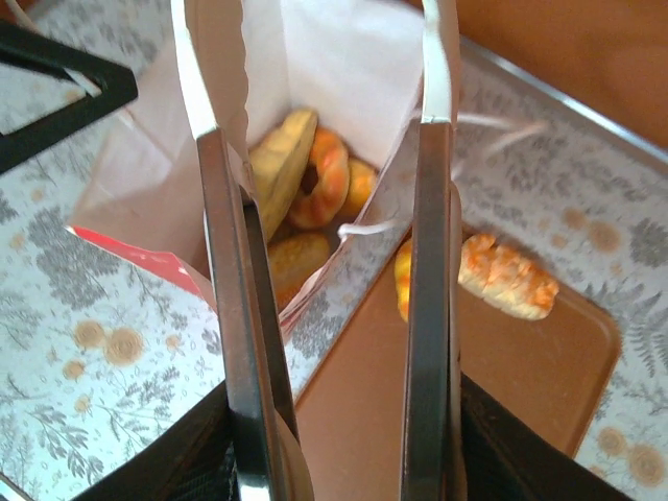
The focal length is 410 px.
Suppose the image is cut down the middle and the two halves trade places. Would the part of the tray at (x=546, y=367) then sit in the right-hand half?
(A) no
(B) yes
A
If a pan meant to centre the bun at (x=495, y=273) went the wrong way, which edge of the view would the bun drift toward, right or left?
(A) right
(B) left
A
